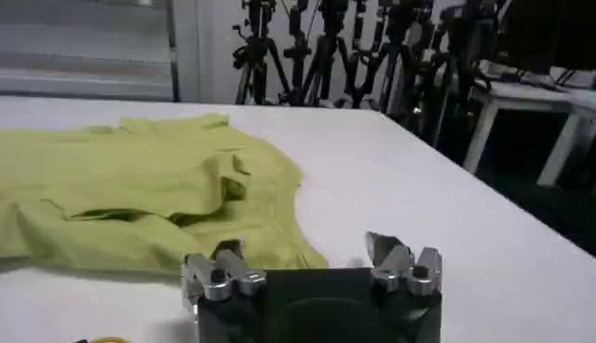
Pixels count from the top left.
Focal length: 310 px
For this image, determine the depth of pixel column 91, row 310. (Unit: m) Around 0.172 meters.
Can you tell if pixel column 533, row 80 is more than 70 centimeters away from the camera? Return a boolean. True
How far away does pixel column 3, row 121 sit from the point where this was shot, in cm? Around 41.1 centimeters.
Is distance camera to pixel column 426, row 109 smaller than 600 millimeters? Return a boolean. False
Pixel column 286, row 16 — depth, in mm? Around 1426 millimeters.
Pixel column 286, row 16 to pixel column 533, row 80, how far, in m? Around 1.191 meters.
